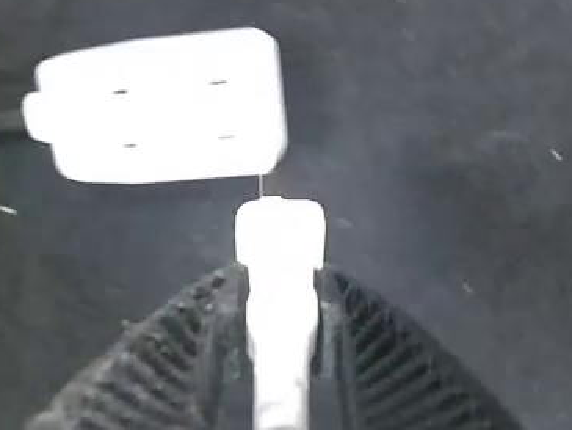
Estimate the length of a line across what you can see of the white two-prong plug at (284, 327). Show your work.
Real size ≈ 1.2 cm
Endpoints: (246, 327), (317, 327)
Size in pixels = 317 - 246 = 71 px
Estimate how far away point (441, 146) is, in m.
0.173
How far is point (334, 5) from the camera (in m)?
0.162
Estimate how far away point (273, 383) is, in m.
0.117
